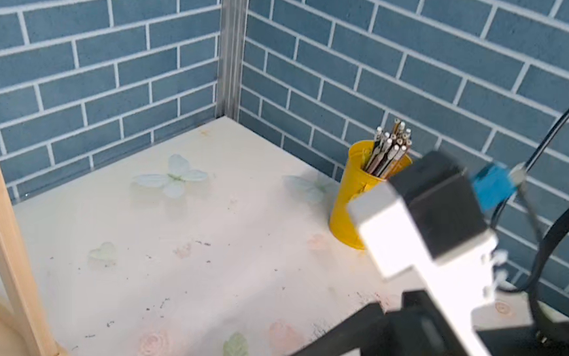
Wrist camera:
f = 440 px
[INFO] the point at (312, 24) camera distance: 749 millimetres
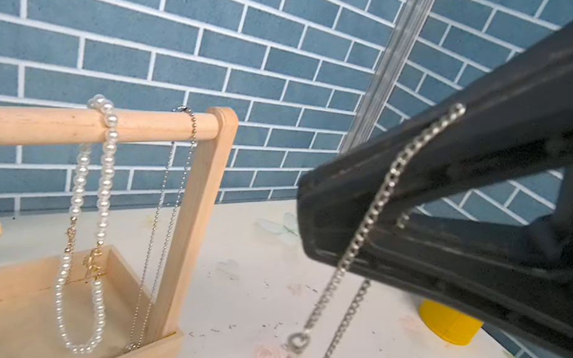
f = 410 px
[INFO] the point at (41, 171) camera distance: 529 millimetres
